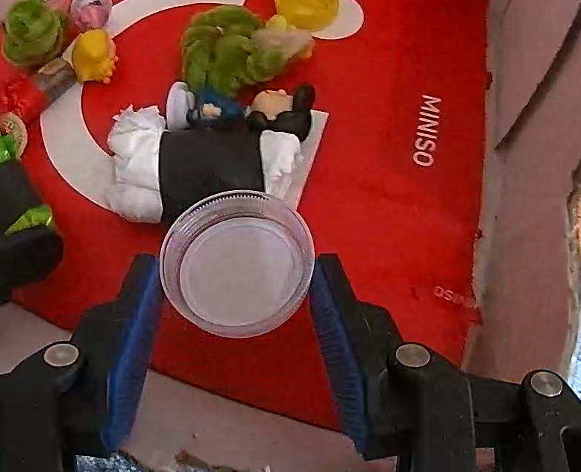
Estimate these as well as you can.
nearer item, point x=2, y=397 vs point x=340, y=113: point x=2, y=397
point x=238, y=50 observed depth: 160 millimeters
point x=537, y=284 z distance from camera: 114 millimeters
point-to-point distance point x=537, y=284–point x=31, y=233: 142 millimeters
